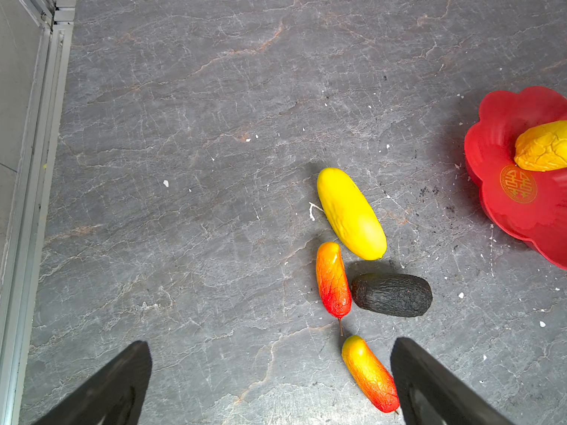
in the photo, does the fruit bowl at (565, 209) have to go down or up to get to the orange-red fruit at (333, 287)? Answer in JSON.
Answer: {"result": "down"}
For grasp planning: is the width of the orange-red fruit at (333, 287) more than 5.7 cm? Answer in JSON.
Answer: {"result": false}
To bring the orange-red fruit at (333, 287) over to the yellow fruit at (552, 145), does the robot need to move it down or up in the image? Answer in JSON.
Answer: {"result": "up"}
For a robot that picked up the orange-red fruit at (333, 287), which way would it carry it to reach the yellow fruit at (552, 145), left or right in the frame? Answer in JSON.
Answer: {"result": "right"}
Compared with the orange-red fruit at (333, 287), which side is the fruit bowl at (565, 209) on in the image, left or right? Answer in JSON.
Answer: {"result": "right"}
